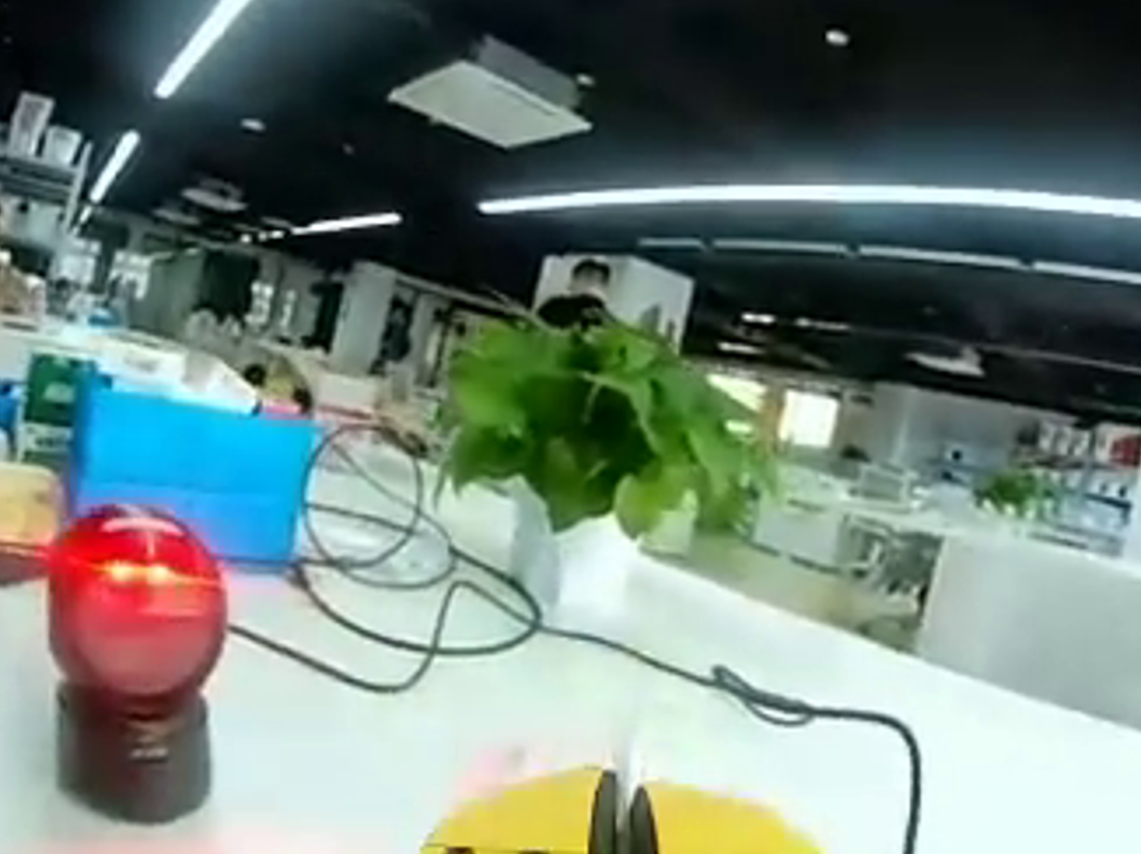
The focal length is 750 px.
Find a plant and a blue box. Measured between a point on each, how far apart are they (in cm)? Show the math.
Plant: pixel (596, 414), depth ~ 69.8 cm
Blue box: pixel (222, 470), depth ~ 55.8 cm
Difference across the image ~ 32.0 cm
Depth difference = 69.8 - 55.8 = 14.0 cm
Straight-line distance = sqrt(difference across the image**2 + depth difference**2) = sqrt(32.0**2 + 14.0**2) = 34.9 cm
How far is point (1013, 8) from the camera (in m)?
2.243
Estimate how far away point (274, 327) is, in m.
5.310
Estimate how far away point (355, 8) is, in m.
3.201
